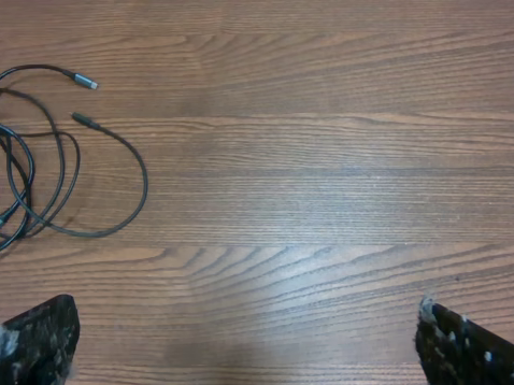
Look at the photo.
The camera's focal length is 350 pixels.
The gap between the jaw tips and the silver-tipped plug at <83, 81> is about 44 centimetres.
